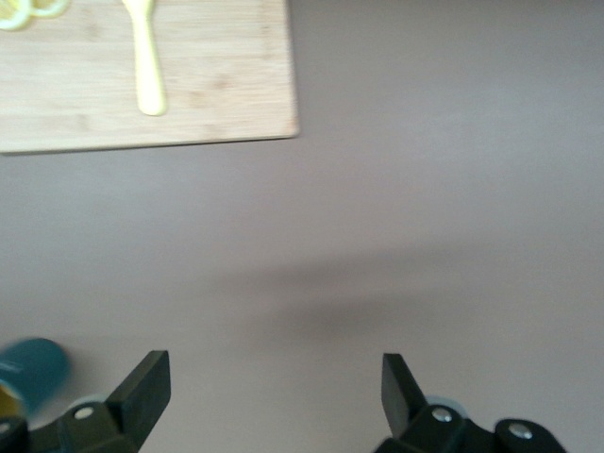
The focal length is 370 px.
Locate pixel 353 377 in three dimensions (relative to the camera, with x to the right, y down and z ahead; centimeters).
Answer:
(6.5, 20.1, 48.6)

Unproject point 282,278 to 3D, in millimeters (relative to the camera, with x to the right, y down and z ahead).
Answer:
(-27, 64, 462)

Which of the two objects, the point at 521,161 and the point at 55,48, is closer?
the point at 55,48

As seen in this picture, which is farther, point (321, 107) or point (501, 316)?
point (501, 316)

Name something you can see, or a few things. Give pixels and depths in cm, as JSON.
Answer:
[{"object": "cup", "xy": [33, 372], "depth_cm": 36.6}]

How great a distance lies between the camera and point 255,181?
0.448 metres

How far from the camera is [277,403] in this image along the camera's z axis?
18.56 inches

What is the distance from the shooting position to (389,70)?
18.34 inches

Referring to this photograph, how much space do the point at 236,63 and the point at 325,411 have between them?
45.2 cm

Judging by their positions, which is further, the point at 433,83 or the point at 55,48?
the point at 433,83

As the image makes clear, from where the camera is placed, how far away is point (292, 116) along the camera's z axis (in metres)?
0.439

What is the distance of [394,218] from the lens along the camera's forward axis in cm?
48.1

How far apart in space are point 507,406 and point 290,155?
47.7 centimetres

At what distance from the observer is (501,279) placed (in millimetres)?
513

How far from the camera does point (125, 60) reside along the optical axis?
40.2 centimetres

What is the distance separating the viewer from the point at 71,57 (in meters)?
0.394

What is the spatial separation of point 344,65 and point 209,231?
0.874ft

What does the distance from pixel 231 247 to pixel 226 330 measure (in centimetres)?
10.4
